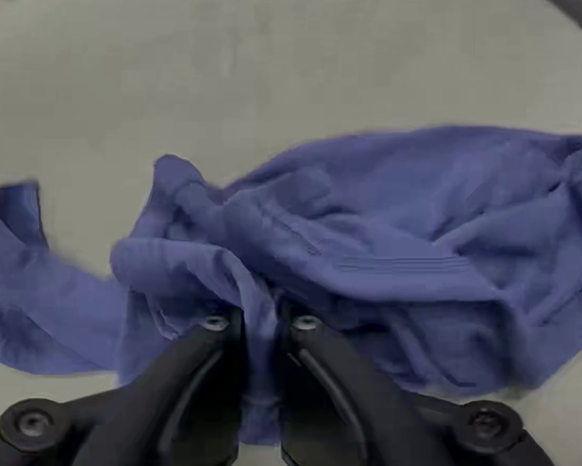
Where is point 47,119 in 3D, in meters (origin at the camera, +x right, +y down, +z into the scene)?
(-0.202, -0.085, 0.180)

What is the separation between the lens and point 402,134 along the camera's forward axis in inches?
7.82

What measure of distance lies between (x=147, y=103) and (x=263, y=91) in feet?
0.294

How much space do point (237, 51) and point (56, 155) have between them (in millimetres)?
174

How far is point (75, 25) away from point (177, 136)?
277mm

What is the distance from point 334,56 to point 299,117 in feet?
0.285

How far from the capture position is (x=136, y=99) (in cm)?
19.3

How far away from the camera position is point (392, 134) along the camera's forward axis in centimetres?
19.7

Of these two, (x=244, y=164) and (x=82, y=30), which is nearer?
(x=244, y=164)

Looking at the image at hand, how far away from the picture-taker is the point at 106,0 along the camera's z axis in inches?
10.71

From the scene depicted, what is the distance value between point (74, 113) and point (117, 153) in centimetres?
7.2

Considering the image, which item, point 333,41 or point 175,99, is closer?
point 175,99

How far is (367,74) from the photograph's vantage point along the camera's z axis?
8.62 inches

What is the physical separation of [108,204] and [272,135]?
0.114 m

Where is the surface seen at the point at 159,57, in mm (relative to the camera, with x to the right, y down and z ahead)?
(-116, -153, 216)

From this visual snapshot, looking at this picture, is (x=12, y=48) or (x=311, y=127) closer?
(x=311, y=127)

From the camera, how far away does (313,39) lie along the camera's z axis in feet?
0.773

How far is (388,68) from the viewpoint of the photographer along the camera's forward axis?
22.5 cm

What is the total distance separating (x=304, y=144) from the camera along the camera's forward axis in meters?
0.187

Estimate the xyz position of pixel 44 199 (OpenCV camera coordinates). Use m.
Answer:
(-0.166, -0.015, 0.156)

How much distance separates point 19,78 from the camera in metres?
0.202
